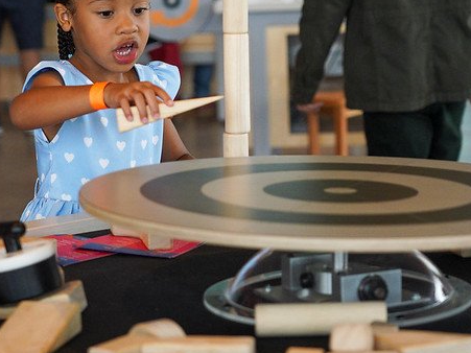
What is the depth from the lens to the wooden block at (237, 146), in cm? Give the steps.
Edges: (222, 145), (249, 145)
Actual size parallel to the image plane: about 3.9 cm
Apparent size = 249 - 222 = 27 px
Focal length: about 2130 px
Distance from the camera = focal length * actual size / apparent size = 2130 * 3.9 / 27 = 307.7 cm
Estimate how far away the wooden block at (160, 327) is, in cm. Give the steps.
Edges: (128, 332), (185, 332)
Actual size parallel to the image plane: about 6.6 cm
Apparent size = 185 - 128 = 57 px
Distance from the camera = focal length * actual size / apparent size = 2130 * 6.6 / 57 = 246.6 cm
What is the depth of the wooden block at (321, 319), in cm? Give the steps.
Edges: (254, 320), (387, 318)
Actual size parallel to the image plane: about 15.5 cm
Apparent size = sqrt((387 - 254)^2 + (320 - 318)^2) = 133 px
Distance from the camera = focal length * actual size / apparent size = 2130 * 15.5 / 133 = 248.2 cm
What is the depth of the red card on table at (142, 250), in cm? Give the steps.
Edges: (83, 242), (191, 250)
Actual size parallel to the image plane: about 14.7 cm
Apparent size = sqrt((191 - 83)^2 + (250 - 242)^2) = 108 px
Distance from the camera = focal length * actual size / apparent size = 2130 * 14.7 / 108 = 289.9 cm
